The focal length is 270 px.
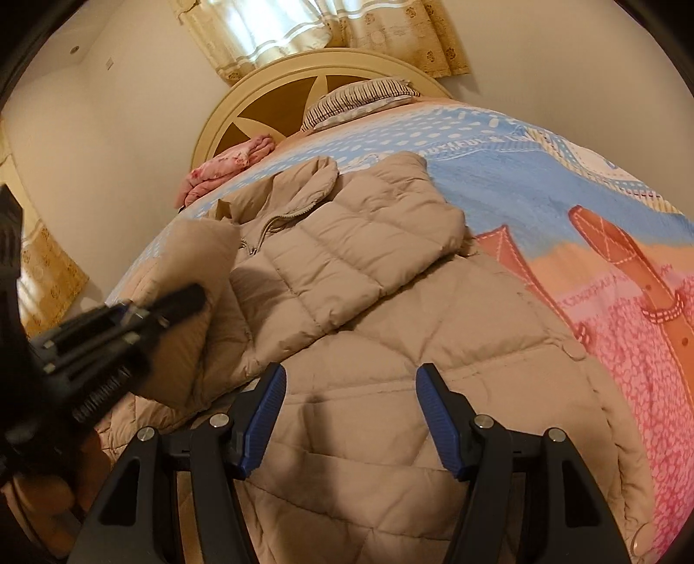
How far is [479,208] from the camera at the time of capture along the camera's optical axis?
0.23m

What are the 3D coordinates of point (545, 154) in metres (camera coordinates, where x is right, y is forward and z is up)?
(0.295, 0.273, 0.217)

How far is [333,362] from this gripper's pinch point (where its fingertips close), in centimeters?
2.1

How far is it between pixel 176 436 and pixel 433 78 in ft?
5.68

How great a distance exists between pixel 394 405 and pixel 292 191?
0.38 meters

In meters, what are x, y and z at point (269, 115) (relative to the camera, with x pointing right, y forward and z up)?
(-0.492, 1.287, 1.125)

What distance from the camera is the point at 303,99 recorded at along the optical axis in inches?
48.02

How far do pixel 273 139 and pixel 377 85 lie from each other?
2.417ft

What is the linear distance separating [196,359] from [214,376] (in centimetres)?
1.6

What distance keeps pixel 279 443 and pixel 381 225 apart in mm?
167

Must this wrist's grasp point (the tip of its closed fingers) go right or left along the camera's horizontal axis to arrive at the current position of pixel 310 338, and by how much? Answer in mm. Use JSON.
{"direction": "left", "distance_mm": 26}

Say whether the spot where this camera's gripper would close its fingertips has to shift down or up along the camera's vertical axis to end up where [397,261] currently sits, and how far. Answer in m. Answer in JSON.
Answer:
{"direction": "up", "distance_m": 0.060}

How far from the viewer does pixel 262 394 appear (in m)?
0.09

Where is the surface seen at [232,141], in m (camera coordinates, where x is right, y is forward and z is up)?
(-0.770, 1.396, 1.032)

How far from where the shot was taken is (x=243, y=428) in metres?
0.07

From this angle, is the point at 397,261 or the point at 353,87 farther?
the point at 353,87

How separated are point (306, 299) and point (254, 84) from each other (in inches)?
66.55

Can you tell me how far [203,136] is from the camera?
1353 millimetres

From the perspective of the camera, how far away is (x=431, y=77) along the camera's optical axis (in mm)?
1063

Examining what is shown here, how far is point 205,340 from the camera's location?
167 millimetres

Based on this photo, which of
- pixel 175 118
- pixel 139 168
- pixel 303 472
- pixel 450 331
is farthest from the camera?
pixel 139 168

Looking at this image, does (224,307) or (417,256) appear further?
(224,307)

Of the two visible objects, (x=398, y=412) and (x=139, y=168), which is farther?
(x=139, y=168)

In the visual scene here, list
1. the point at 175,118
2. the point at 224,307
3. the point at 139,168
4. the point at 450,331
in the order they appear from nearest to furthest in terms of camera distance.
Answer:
the point at 450,331 < the point at 224,307 < the point at 175,118 < the point at 139,168

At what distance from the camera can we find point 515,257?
0.17m

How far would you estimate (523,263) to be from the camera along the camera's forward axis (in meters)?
0.17

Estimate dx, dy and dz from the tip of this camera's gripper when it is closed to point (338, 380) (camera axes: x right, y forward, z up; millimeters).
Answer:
(-7, 8, -7)
